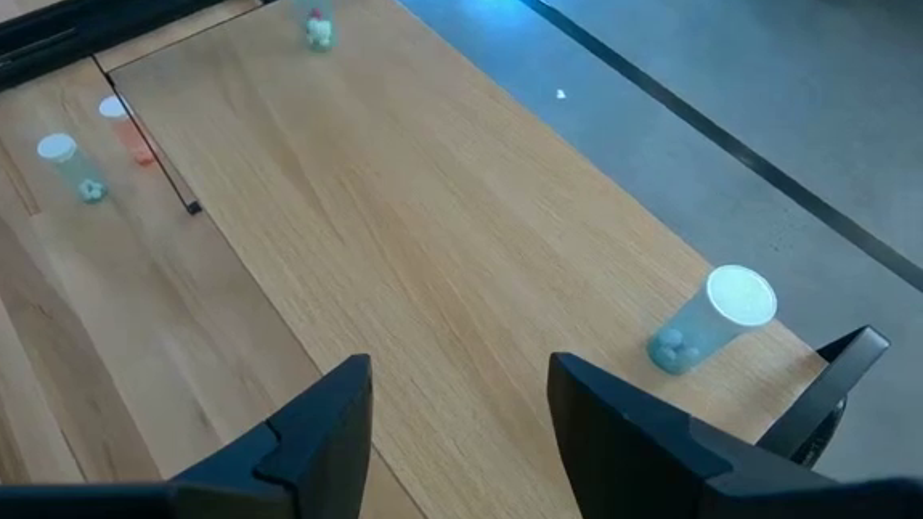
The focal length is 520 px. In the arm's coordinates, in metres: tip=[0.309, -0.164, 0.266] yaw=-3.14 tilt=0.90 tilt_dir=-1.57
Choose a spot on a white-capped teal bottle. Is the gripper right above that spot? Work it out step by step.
White-capped teal bottle: at (711, 320)
Spot straight below the gripper: (443, 486)
Offset right in the picture ≈ 0.103 m
Offset up in the picture ≈ 0.052 m
Picture right, in the arm's axes = (cos(yaw), sin(yaw)) = (cos(-3.14), sin(-3.14)) = (-1.000, -0.002)
Picture up, in the arm's axes = (-sin(yaw), cos(yaw)) = (0.002, -1.000)
Move = offset right · picture right + offset up · picture up = 0.103 · (-1.000, -0.002) + 0.052 · (0.002, -1.000) = (-0.103, -0.052) m
Goal = tip + move = (0.309, -0.164) + (-0.103, -0.052) = (0.206, -0.216) m
Length of the move = √((-0.103)² + (-0.052)²) = 0.115 m
Lined up (within 0.02 m)? 0.115 ≥ 0.02, so no
